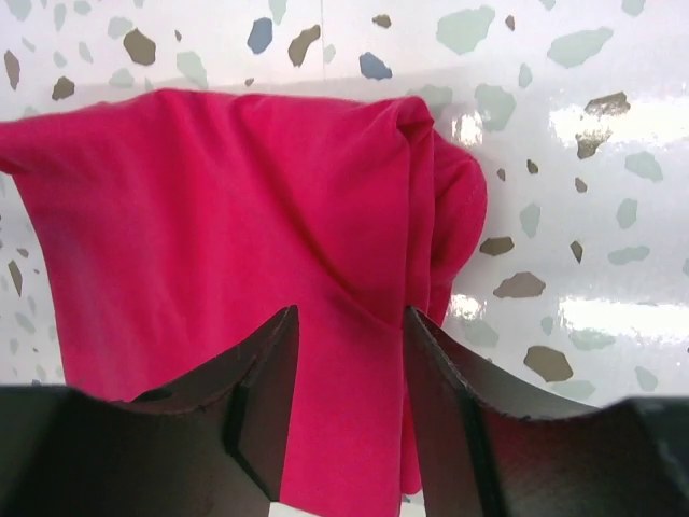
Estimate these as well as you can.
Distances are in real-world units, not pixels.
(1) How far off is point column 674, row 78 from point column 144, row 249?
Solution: Roughly 23.6 centimeters.
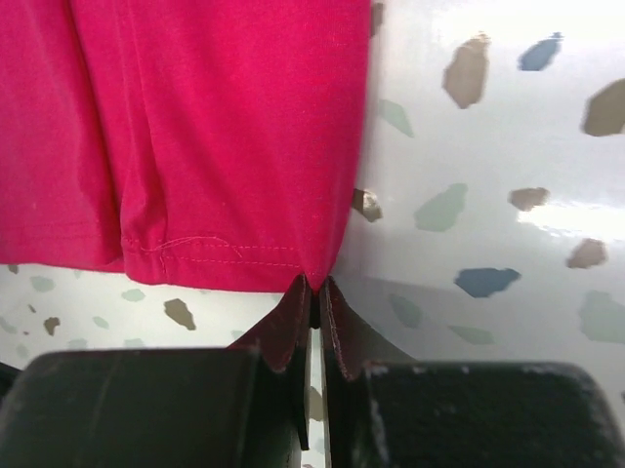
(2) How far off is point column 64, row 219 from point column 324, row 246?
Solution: Roughly 13.6 centimeters.
